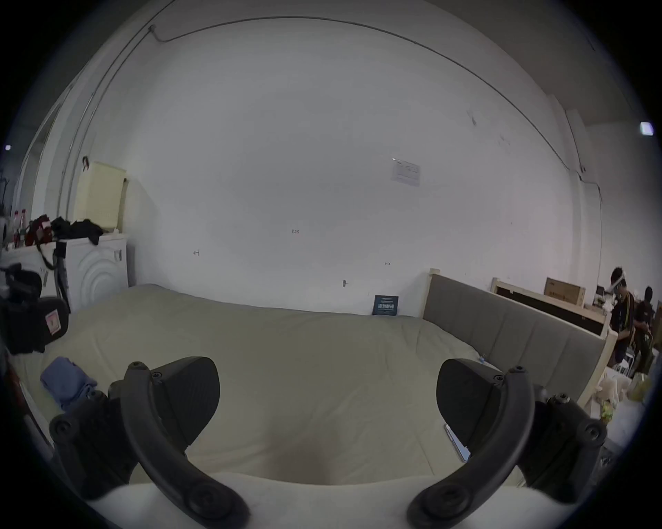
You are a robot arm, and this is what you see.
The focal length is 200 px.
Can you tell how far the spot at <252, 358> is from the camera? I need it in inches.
~23 inches
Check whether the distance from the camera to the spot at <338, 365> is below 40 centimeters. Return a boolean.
False
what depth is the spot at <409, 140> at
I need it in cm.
~113 centimeters
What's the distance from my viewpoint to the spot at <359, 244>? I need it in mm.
~1187 millimeters
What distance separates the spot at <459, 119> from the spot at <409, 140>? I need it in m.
~0.69 meters
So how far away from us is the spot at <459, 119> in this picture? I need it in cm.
~115 centimeters
